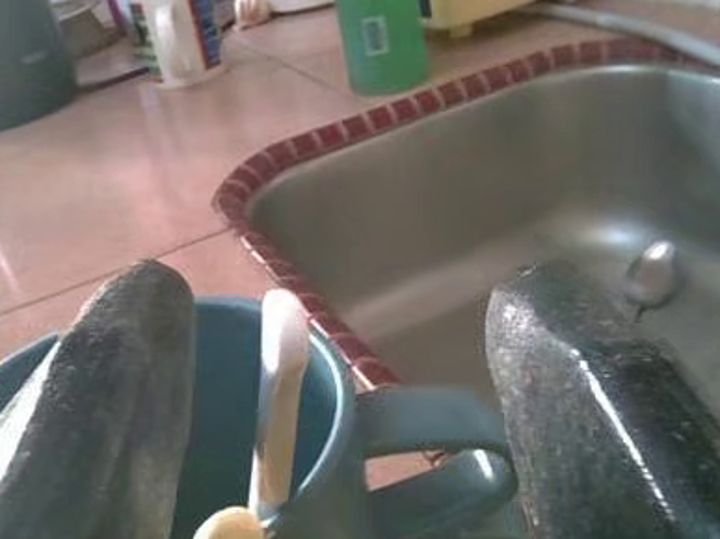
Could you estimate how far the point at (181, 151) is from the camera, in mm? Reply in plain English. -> Looking through the camera, the point at (181, 151) is about 539 millimeters away.
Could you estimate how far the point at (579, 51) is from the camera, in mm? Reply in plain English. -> Looking through the camera, the point at (579, 51) is about 565 millimeters away.
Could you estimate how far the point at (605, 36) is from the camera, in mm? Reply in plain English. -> Looking through the camera, the point at (605, 36) is about 570 millimeters away.
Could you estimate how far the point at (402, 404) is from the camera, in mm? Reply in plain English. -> Looking through the camera, the point at (402, 404) is about 142 millimeters away.
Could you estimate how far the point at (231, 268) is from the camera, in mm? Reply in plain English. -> Looking through the camera, the point at (231, 268) is about 372 millimeters away.
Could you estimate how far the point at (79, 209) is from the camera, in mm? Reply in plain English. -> Looking through the camera, the point at (79, 209) is about 479 millimeters away.
